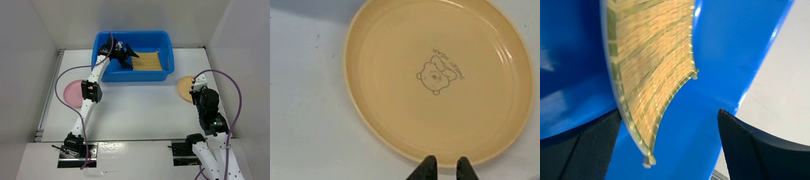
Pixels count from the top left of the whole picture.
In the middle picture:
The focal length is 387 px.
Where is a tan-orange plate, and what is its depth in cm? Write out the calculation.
Pixel: (438, 69)
Opposite edges: (346, 73), (532, 73)
Apparent size = 532 − 346 = 186 px
True size ≈ 19.3 cm
Depth = focal length × true size / apparent size = 387 × 19.3 / 186 = 40.2 cm
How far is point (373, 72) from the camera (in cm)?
37.1
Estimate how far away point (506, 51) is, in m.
0.426
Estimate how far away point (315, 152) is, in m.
0.336
